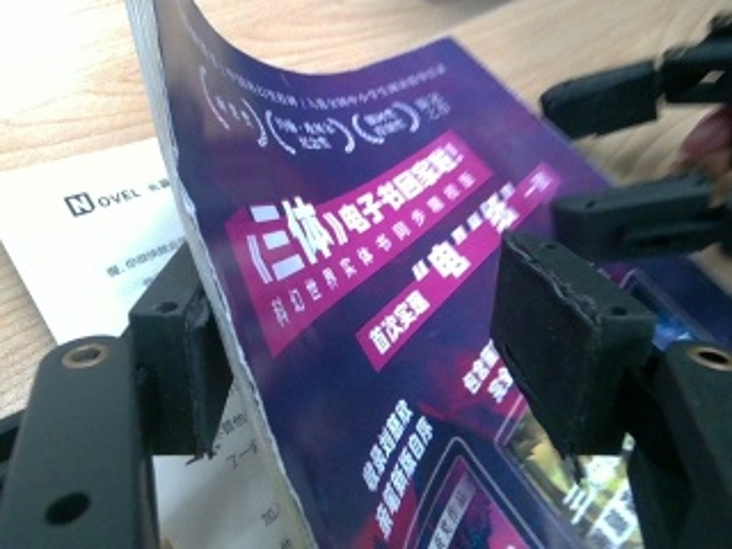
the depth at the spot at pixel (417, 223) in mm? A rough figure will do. 156 mm
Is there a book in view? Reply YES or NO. YES
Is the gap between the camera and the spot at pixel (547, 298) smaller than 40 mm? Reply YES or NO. NO
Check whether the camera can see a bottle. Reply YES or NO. NO
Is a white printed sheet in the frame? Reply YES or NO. YES
